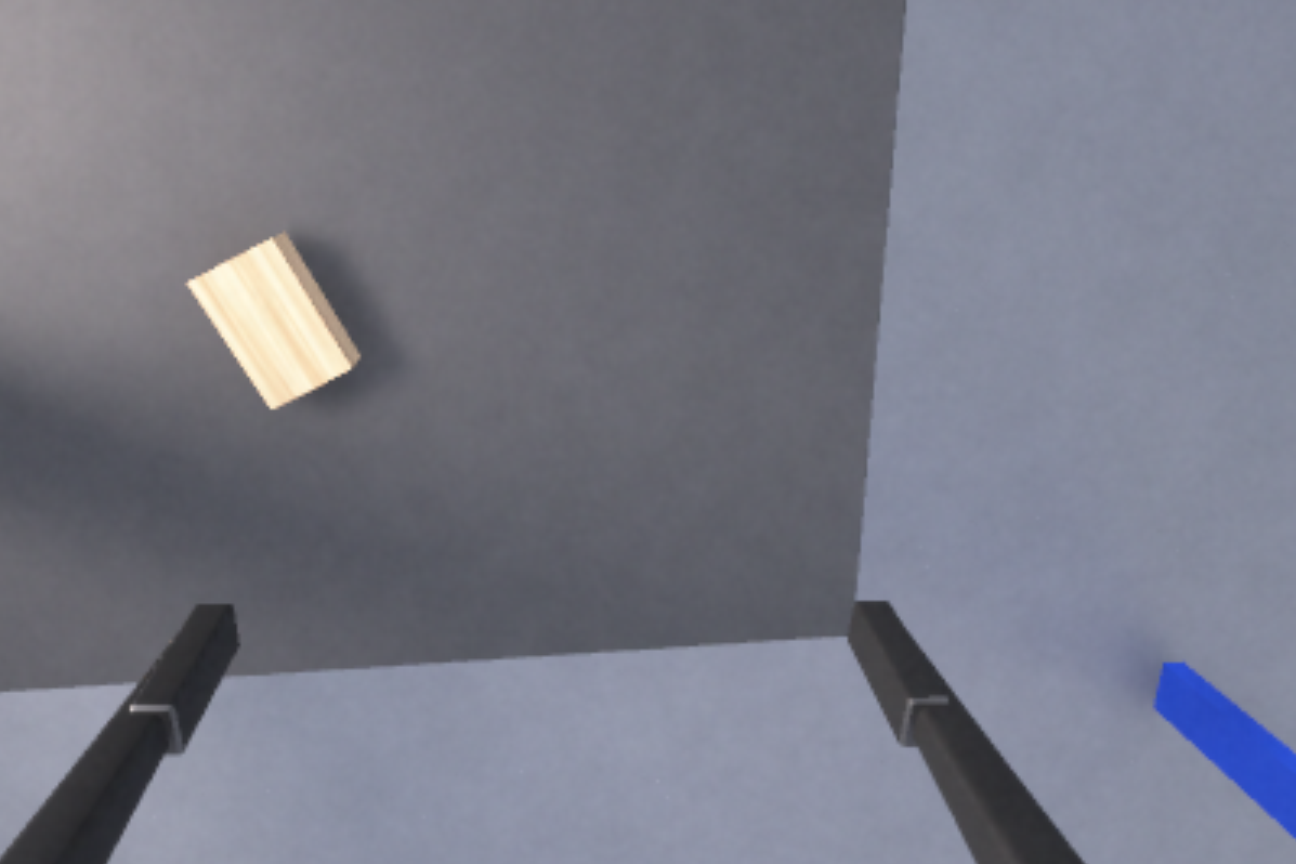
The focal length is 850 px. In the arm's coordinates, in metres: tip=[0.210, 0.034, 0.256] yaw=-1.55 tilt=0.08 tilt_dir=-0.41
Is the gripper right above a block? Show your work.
Block: pixel (277, 319)
Where the gripper would land: (530, 304)
Gap right in the image ≈ -0.099 m
Gap up in the image ≈ -0.003 m
Image right, in the arm's axes = (cos(yaw), sin(yaw)) = (cos(-1.55), sin(-1.55)) = (0.021, -1.000)
Image up, in the arm's axes = (-sin(yaw), cos(yaw)) = (1.000, 0.021)
Move = gap right × image right + gap up × image up = -0.099 × (0.021, -1.000) + (-0.003) × (1.000, 0.021) = (-0.005, 0.099) m
Target = tip + move = (0.210, 0.034) + (-0.005, 0.099) = (0.205, 0.133) m
Distance to move = √((-0.005)² + 0.099²) = 0.099 m
Lined up (within 0.02 m)? 0.099 ≥ 0.02, so no
